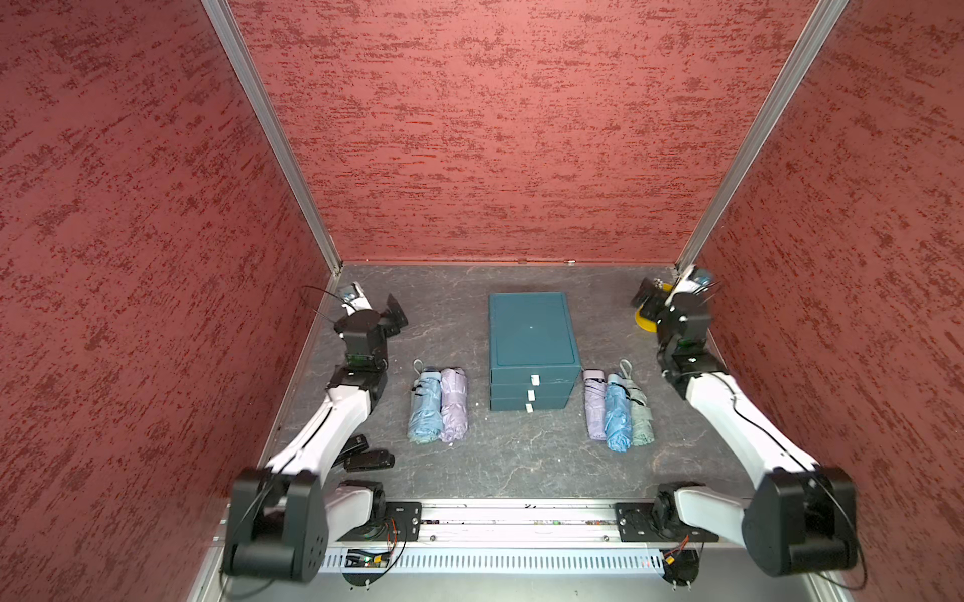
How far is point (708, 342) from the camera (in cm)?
108.6
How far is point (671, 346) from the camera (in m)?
0.635
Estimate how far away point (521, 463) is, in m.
0.837
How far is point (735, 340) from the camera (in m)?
1.012
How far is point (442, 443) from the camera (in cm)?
85.3
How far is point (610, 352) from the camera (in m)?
1.023
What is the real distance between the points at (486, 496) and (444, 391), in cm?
25.0
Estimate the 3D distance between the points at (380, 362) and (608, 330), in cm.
68.4
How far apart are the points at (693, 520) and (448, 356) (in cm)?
64.9
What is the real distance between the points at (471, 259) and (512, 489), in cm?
73.7
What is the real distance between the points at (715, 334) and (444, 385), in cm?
82.6
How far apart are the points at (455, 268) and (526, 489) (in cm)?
70.5
